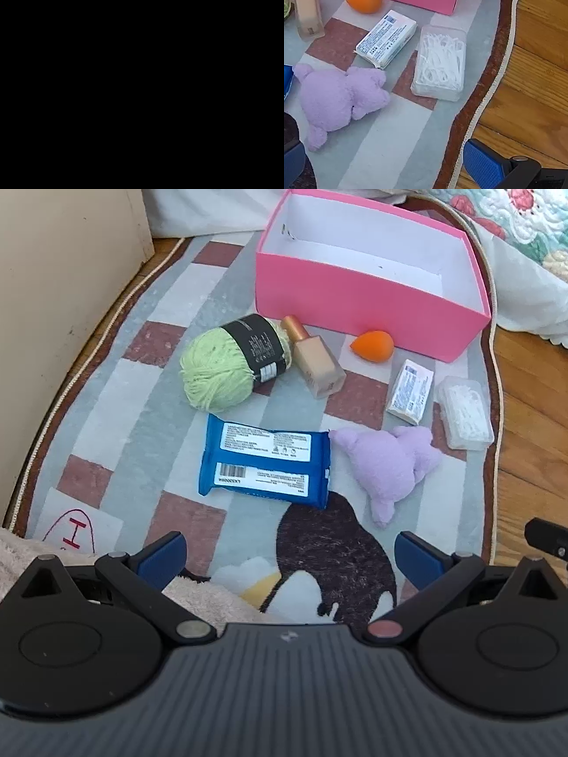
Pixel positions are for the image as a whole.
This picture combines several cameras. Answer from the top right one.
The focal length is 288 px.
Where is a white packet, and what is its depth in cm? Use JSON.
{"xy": [387, 38], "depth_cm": 36.1}
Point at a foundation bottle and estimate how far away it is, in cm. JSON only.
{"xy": [308, 9], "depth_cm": 37.2}
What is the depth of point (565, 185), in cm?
6.7
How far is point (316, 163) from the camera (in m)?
0.308
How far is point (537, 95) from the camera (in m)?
0.354
